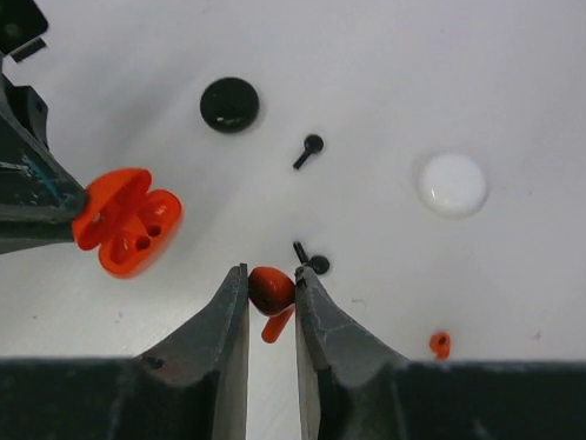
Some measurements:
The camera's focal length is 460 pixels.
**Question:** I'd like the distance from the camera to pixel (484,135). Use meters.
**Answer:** It's 0.371 meters away.

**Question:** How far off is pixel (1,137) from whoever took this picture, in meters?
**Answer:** 0.212 meters, roughly.

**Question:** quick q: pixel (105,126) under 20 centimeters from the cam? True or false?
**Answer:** False

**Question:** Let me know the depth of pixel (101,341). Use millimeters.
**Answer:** It's roughly 334 millimeters from the lens.

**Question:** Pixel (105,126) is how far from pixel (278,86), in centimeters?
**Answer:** Approximately 15.3 centimeters.

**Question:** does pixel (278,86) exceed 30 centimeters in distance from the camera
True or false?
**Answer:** True

